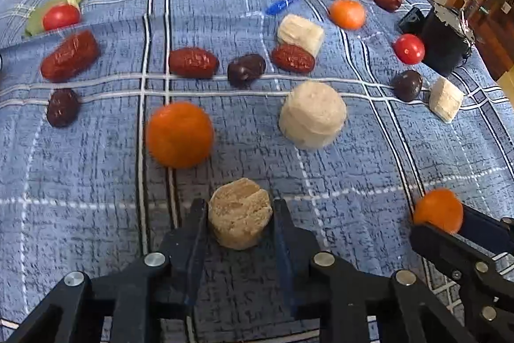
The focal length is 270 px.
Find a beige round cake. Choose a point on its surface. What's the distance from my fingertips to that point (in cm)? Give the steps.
Where the fingertips would meet: pixel (239, 206), depth ≈ 13.1 cm
Beige round cake: pixel (239, 208), depth ≈ 11.2 cm
Ahead = object depth − fingertip depth = 11.2 − 13.1 = -1.9 cm
Right of the fingertips ≈ 0.0 cm
Down from the fingertips ≈ -0.4 cm
Straight-line distance = √(ahead² + right² + down²) = √((-1.9)² + 0.0² + (-0.4)²) = 1.9 cm
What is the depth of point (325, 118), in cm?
13.4
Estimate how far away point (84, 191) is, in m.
0.124
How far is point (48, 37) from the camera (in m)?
0.165
